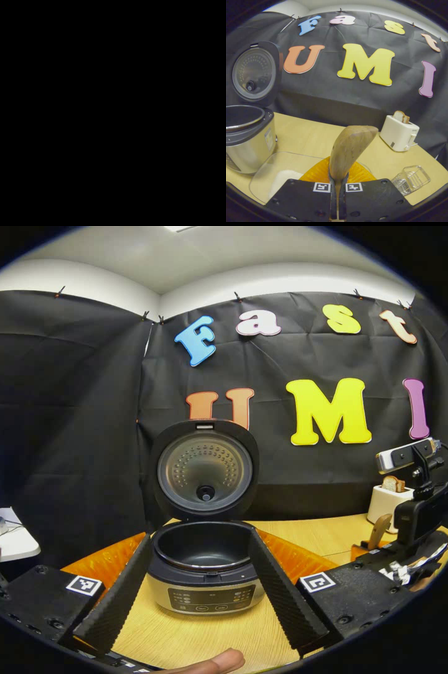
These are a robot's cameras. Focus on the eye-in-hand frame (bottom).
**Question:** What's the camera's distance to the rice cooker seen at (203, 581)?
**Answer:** 19.5 cm

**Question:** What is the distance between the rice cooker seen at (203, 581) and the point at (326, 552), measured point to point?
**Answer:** 41.3 cm

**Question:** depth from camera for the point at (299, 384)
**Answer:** 70.0 cm

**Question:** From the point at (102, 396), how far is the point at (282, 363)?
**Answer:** 83.0 cm

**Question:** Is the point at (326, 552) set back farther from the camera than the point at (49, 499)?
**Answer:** no

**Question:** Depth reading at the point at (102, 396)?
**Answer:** 77.4 cm

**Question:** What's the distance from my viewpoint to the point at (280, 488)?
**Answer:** 72.7 cm

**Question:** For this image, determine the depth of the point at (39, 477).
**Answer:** 52.7 cm

